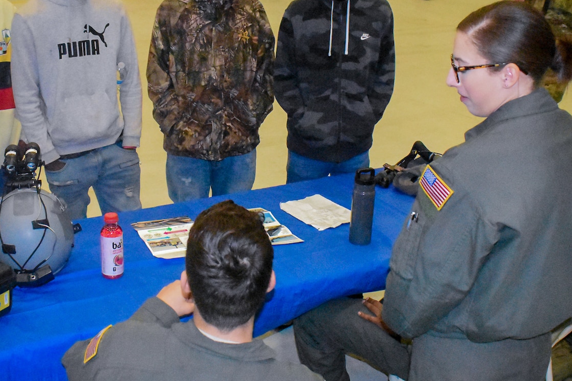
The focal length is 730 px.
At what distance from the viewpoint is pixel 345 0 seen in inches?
124

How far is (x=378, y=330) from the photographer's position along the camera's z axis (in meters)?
2.47

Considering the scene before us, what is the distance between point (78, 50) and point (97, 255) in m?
0.96

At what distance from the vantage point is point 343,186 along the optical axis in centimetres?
302

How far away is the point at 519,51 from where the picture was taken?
1664 millimetres

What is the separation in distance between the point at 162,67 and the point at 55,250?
4.03ft

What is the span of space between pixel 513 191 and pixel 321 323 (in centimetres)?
114

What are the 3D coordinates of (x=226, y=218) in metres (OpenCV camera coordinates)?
(-0.12, 0.06, 1.50)

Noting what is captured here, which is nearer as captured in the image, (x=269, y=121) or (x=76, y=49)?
(x=76, y=49)

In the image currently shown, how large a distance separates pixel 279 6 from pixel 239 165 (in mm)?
8520

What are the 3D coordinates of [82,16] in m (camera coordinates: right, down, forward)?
(-0.82, -0.70, 2.86)

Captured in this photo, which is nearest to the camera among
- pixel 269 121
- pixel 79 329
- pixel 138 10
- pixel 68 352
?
pixel 68 352

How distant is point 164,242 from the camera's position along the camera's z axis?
7.92 ft

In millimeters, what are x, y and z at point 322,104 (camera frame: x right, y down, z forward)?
(162, -379, 3186)

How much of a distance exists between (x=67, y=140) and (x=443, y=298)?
179 cm

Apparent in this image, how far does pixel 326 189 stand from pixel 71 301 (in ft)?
4.12

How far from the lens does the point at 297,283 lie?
2254 millimetres

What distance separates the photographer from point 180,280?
1.63 meters

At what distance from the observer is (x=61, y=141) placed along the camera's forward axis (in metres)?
2.90

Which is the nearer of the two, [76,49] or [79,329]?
[79,329]

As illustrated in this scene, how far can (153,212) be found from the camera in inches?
105

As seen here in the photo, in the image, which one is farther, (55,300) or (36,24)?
(36,24)

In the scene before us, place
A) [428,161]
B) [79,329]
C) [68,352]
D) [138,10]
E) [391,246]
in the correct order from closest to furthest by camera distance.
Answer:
[68,352] → [79,329] → [391,246] → [428,161] → [138,10]
